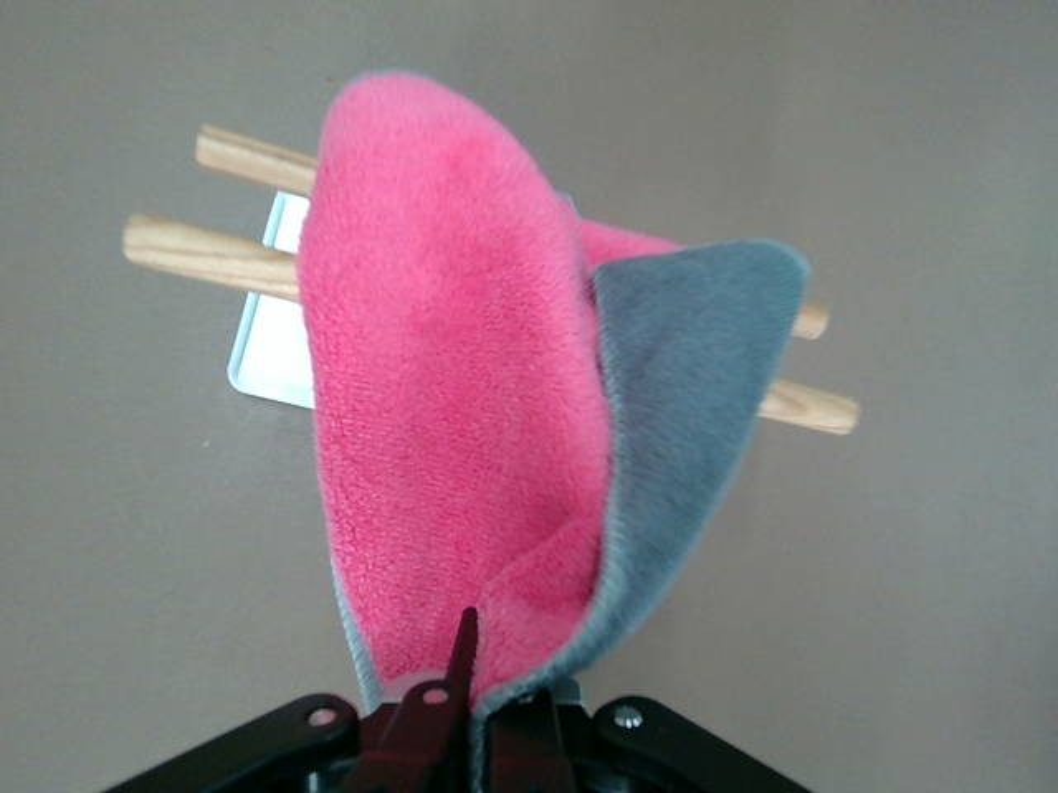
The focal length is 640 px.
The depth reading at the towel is 16.6 cm.
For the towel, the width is 10.6 cm.
